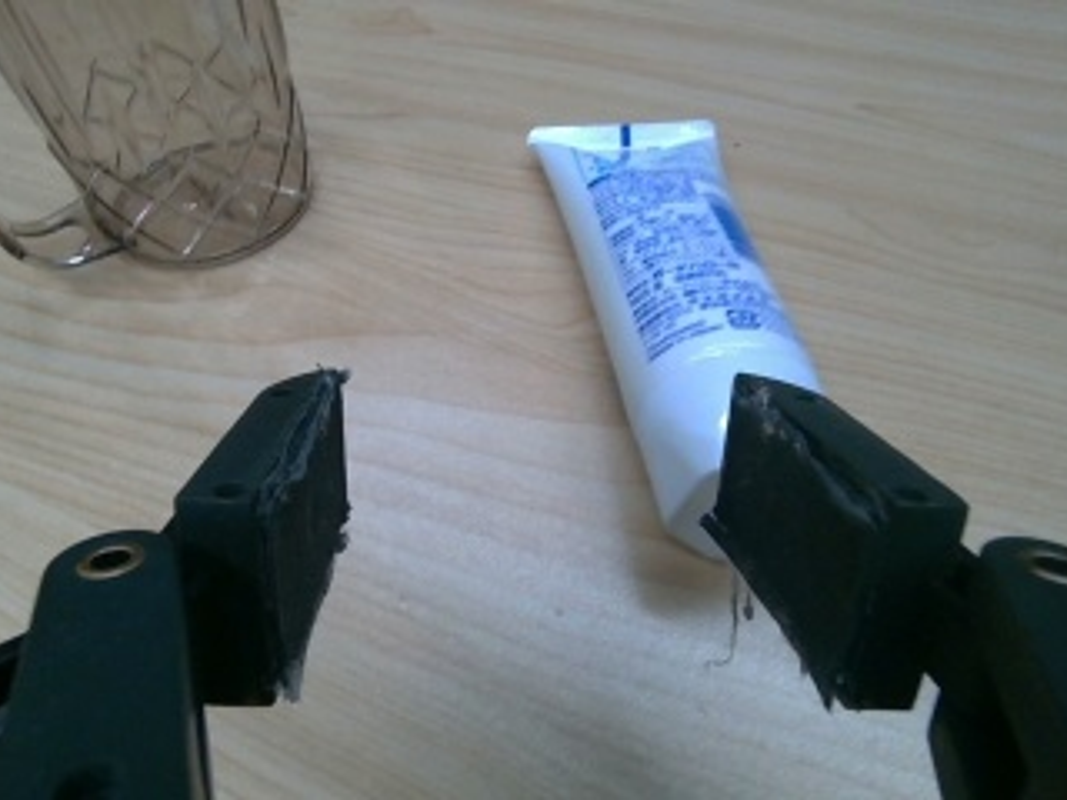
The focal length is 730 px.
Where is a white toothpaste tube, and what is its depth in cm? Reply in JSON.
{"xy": [695, 325], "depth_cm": 15.0}
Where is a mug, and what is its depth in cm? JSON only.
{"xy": [151, 85], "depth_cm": 17.9}
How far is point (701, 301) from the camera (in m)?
0.153
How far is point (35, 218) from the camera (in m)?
0.245
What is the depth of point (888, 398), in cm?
18.2
